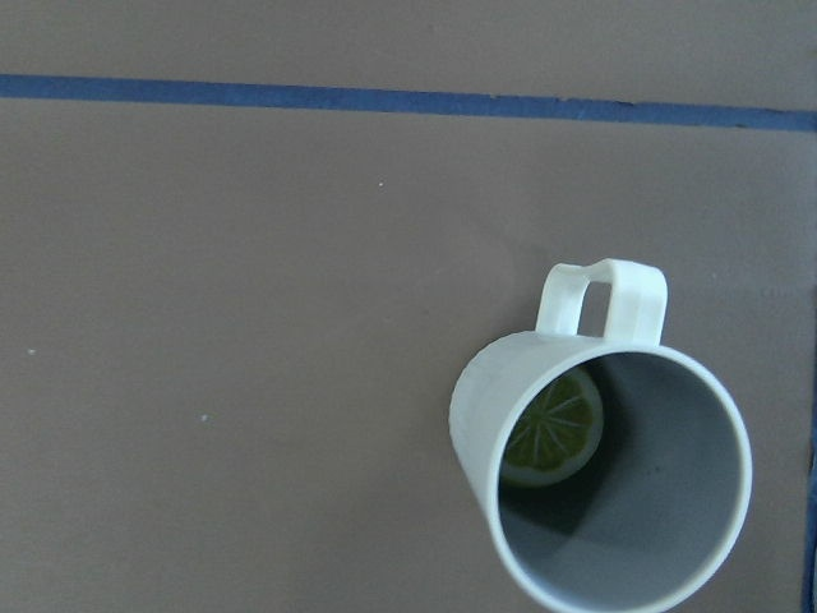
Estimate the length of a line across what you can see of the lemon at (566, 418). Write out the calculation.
Actual span ≈ 5.3 cm
Endpoints: (522, 486), (591, 382)
Span in the image = sqrt((591 - 522)^2 + (486 - 382)^2) = 125 px
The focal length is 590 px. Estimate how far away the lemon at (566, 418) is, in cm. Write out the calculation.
Depth = focal length * actual span / span in the image = 590 * 5.3 / 125 = 25.0 cm
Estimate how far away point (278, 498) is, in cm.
26.3
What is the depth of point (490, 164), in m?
0.27
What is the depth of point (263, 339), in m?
0.26
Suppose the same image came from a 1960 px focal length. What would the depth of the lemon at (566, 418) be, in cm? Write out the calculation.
Depth = focal length * actual span / span in the image = 1960 * 5.3 / 125 = 83.1 cm
